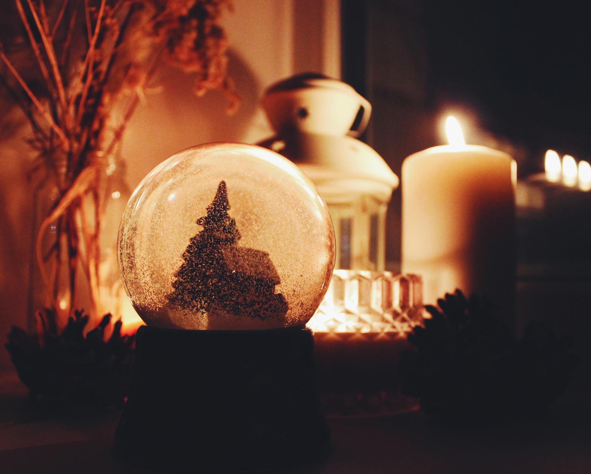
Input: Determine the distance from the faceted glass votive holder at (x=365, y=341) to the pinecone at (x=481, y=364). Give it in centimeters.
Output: 5.8 centimeters or so.
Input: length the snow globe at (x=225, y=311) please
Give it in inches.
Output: I'd put the snow globe at (x=225, y=311) at 5.5 inches.
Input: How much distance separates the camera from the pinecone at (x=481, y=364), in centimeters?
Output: It's about 38.1 centimeters away.
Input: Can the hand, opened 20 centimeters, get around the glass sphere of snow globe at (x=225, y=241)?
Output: Yes
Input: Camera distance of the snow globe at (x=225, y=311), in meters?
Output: 0.331 meters.
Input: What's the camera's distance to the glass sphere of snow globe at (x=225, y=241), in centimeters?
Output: The glass sphere of snow globe at (x=225, y=241) sits about 33.6 centimeters away.
